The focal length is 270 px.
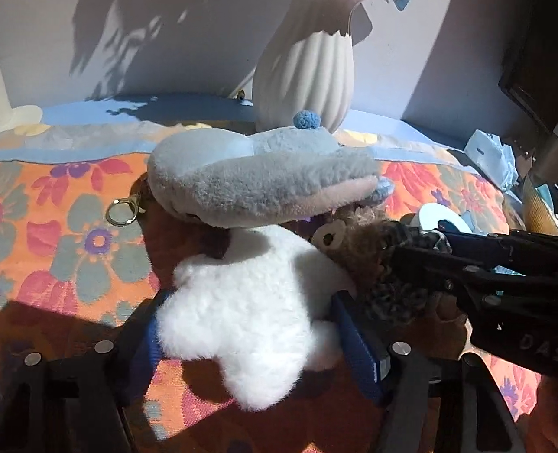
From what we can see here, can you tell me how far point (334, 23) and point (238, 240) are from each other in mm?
180

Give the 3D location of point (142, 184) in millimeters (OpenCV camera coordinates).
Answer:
(-95, -30, 168)

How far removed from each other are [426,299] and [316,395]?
0.253 feet

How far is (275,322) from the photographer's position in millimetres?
92

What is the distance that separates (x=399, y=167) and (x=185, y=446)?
11.64 inches

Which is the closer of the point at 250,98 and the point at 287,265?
the point at 287,265

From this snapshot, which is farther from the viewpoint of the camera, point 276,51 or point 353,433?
point 276,51

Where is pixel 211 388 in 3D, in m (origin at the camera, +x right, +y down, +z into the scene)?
(-0.029, 0.074, 0.102)

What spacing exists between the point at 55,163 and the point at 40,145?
0.135 feet

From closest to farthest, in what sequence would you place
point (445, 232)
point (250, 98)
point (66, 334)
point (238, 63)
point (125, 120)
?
point (66, 334), point (445, 232), point (125, 120), point (238, 63), point (250, 98)

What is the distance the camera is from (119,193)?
15.8 centimetres

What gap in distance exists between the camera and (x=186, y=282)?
0.10 meters

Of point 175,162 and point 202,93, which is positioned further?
point 202,93

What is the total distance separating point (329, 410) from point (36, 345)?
0.501 feet

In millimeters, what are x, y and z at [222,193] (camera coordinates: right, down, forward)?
(-20, -12, 92)

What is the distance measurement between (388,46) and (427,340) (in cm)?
36.8

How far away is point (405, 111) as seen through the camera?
0.39 m

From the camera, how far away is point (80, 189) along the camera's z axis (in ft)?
0.49

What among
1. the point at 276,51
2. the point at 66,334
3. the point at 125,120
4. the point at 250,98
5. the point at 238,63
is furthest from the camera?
the point at 250,98

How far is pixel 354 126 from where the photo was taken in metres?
0.33

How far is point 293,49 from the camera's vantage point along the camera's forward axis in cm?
17.1

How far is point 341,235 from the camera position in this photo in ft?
0.43

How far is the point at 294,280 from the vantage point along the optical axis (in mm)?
109
